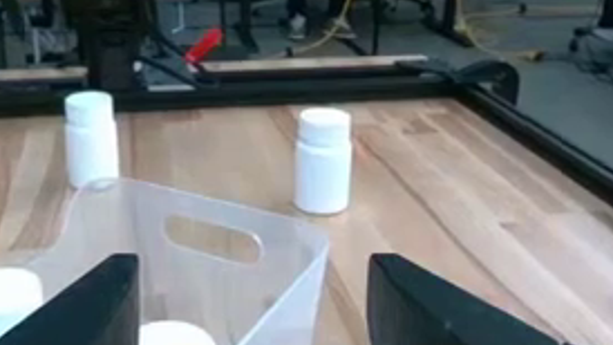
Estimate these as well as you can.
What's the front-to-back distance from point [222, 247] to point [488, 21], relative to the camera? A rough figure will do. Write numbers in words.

Four hundred twenty-nine centimetres

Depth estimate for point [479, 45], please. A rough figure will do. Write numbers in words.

Four hundred nineteen centimetres

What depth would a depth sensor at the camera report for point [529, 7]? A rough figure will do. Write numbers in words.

Five hundred centimetres

